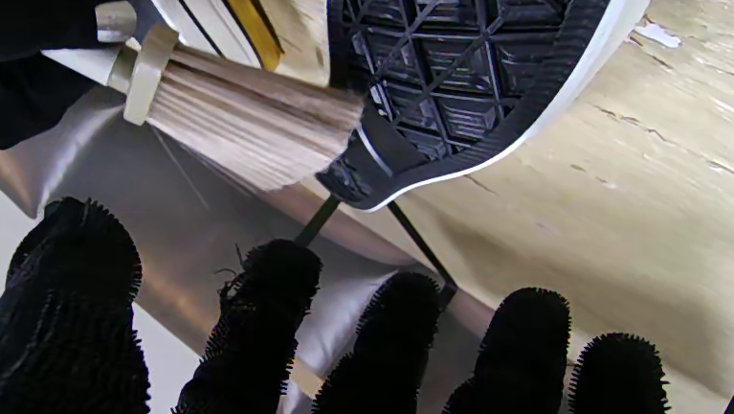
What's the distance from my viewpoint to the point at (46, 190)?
0.603 metres
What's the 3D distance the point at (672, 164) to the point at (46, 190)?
0.641 metres
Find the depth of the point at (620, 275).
0.330 metres
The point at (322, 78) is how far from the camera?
0.333 metres
